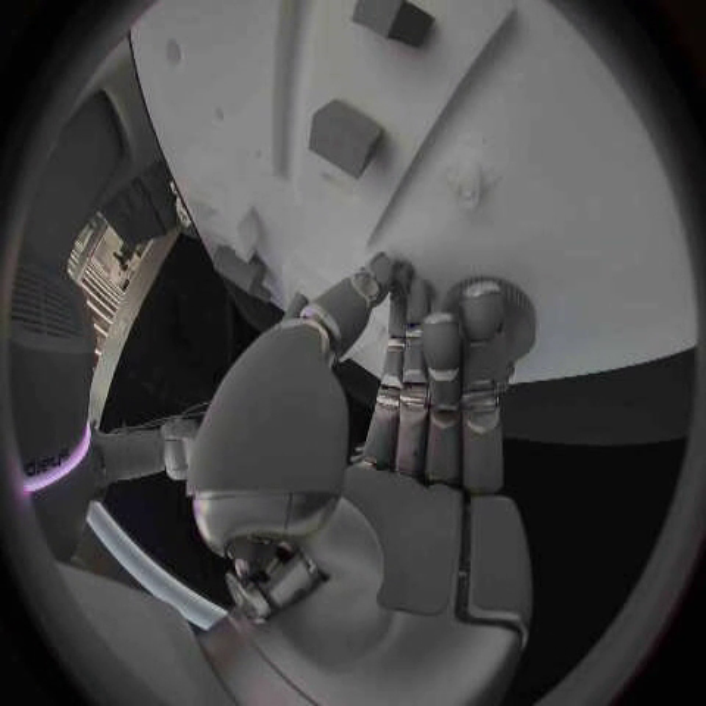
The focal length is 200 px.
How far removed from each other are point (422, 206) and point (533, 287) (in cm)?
6.4

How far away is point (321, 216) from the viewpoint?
0.111m

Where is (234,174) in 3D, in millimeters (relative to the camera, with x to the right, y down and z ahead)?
(-83, -99, 103)

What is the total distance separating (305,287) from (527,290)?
175mm

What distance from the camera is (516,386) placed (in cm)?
15.4

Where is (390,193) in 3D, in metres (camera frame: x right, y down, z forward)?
(0.015, -0.056, 0.076)

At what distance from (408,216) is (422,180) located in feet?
0.063

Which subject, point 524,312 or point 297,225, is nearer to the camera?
point 524,312

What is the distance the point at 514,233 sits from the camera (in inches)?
2.55

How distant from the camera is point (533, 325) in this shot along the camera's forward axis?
0.079 m

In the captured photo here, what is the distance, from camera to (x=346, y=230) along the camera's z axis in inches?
4.34

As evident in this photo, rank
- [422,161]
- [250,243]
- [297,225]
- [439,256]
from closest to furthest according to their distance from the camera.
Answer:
[422,161], [439,256], [297,225], [250,243]

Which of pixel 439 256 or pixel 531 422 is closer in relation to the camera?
pixel 439 256

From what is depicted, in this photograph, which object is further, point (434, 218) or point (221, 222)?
point (221, 222)

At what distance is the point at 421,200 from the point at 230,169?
126 mm

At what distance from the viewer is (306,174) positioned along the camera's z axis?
0.283 ft

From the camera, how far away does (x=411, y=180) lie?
74 millimetres

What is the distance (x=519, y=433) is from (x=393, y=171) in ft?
1.066

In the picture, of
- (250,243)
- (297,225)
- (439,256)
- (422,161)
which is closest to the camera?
(422,161)

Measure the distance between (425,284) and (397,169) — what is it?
0.199ft

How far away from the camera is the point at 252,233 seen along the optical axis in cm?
15.3

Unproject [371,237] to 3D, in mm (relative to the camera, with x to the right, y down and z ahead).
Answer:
(9, -55, 112)

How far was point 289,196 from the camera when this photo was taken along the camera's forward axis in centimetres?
11.2
